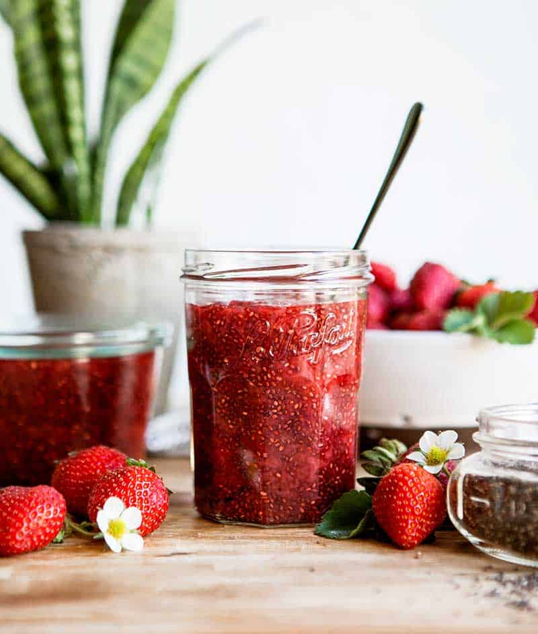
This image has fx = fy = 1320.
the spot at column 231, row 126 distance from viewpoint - 100 cm.
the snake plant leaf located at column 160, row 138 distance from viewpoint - 80 cm.
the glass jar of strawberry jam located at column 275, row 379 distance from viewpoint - 56 cm.
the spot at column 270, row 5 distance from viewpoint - 98 cm.
